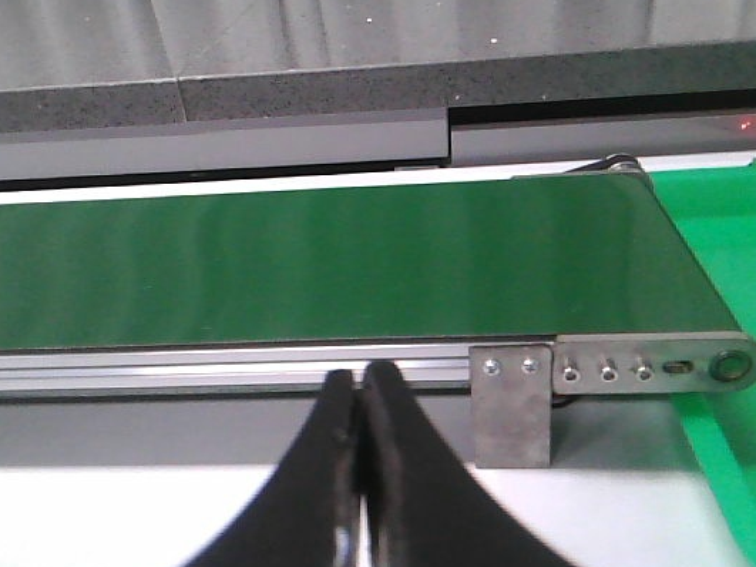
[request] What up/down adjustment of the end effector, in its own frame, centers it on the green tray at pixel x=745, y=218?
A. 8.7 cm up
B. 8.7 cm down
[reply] B
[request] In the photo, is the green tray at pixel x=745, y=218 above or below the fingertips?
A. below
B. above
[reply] B
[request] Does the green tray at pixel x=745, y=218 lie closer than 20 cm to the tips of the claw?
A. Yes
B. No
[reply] B
